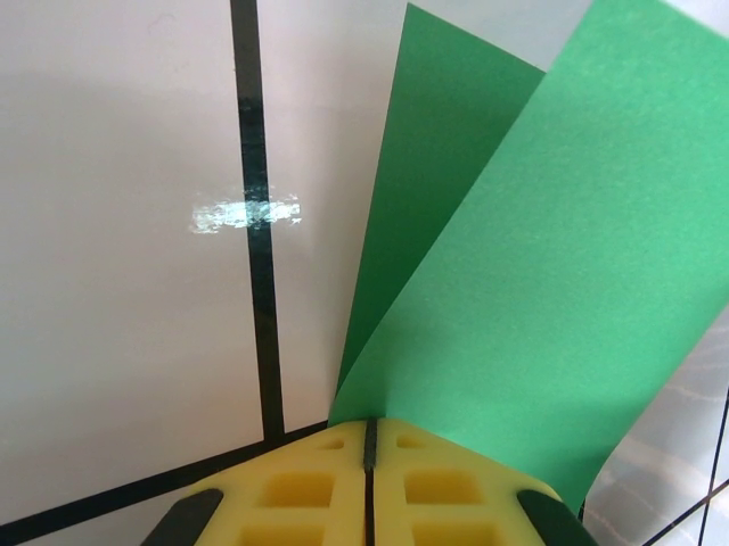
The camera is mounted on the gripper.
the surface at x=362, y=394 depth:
8.9 cm
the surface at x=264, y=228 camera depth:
7.4 cm
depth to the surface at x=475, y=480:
6.7 cm
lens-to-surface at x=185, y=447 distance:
7.5 cm
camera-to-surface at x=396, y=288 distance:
8.7 cm
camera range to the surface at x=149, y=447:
7.2 cm
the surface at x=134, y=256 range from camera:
6.5 cm
